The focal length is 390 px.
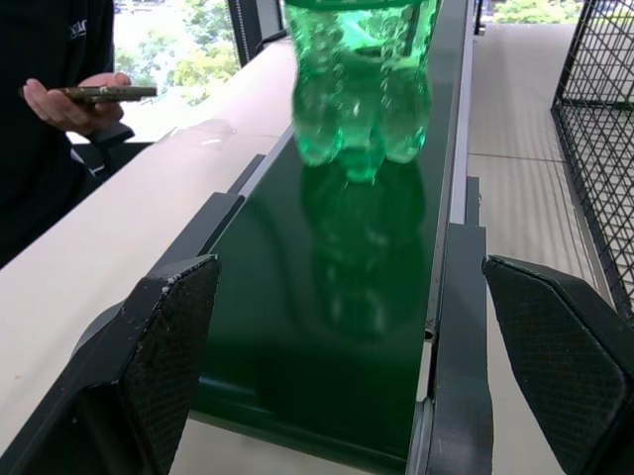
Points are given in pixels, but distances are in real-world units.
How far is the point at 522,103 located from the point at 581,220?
0.179m

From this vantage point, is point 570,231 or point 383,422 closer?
point 383,422

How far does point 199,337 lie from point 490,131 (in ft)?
1.092

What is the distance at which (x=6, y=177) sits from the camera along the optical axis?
53.1cm

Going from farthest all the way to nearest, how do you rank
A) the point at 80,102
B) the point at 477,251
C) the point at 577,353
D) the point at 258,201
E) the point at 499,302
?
the point at 80,102 → the point at 258,201 → the point at 477,251 → the point at 499,302 → the point at 577,353

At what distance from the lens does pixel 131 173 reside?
0.356 metres

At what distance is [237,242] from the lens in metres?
0.159

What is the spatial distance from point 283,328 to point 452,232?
0.226 ft

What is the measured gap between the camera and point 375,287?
13.4 centimetres

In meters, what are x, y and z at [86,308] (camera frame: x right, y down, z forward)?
(-0.138, 0.042, 0.231)

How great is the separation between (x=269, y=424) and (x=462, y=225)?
0.094m

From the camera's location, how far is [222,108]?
45.8 cm

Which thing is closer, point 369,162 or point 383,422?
point 383,422

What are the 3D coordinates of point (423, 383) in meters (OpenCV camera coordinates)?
(0.030, 0.040, 0.108)

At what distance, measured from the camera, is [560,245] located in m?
0.231

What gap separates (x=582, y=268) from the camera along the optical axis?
8.53 inches

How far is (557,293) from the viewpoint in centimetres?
7.1
